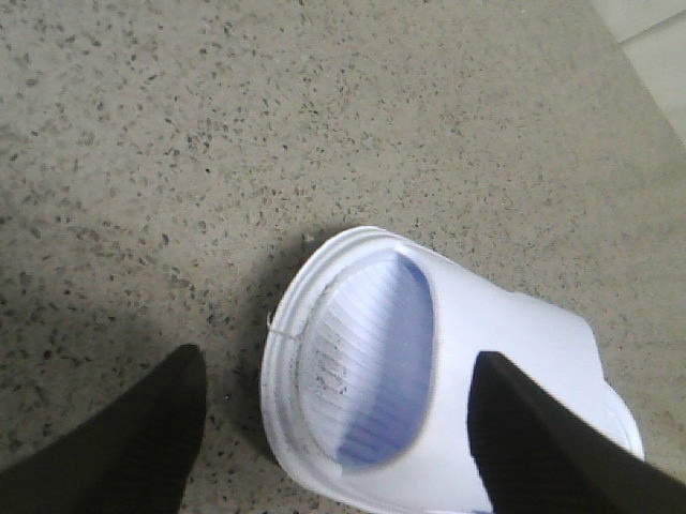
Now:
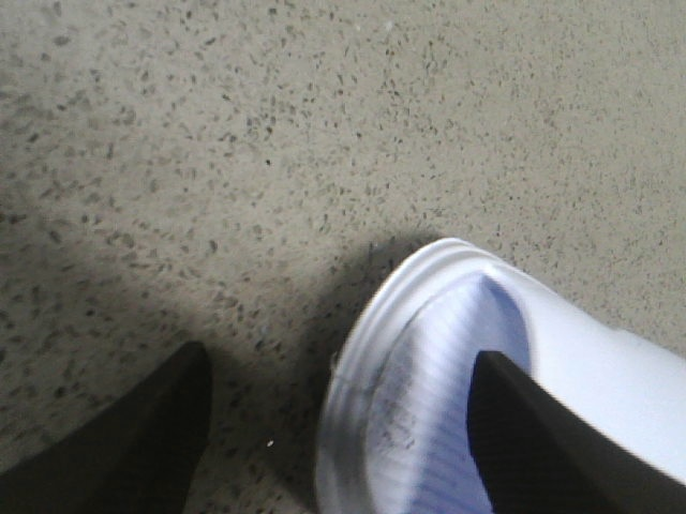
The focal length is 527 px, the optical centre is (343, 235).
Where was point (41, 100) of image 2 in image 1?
[18, 128]
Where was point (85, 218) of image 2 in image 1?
[58, 218]
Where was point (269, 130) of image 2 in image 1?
[207, 145]
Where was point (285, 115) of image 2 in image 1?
[220, 132]
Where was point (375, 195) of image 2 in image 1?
[303, 195]
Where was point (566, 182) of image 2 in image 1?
[476, 181]
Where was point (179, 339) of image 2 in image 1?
[143, 313]
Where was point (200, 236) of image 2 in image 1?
[154, 230]
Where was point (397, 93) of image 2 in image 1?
[316, 112]
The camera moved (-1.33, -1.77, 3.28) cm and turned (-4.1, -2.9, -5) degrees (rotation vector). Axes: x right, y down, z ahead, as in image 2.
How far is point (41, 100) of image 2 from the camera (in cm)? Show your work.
In image 1: (18, 128)
Lens distortion: small
Corrected for the turn = (18, 128) rotated by (4.1, 2.9, 5) degrees = (60, 65)
Parallax in y = 65 - 100 = -35 px
Pixels from centre = 65 - 235 = -170 px
Depth = (focal length · move down - pixels from centre · move ahead) / parallax = (527 · (-1.77) - (-170) · 3.28) / (-35) = (-932.79 - (-557.6)) / (-35) = -375.19 / (-35) = 10.7 cm
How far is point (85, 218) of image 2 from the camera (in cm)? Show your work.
In image 1: (58, 218)
Lens distortion: small
Corrected for the turn = (58, 218) rotated by (4.1, 2.9, 5) degrees = (94, 158)
Parallax in y = 158 - 218 = -60 px
Pixels from centre = 158 - 235 = -77 px
Depth = (focal length · move down - pixels from centre · move ahead) / parallax = (527 · (-1.77) - (-77) · 3.28) / (-60) = (-932.79 - (-252.56)) / (-60) = -680.23 / (-60) = 11.3 cm
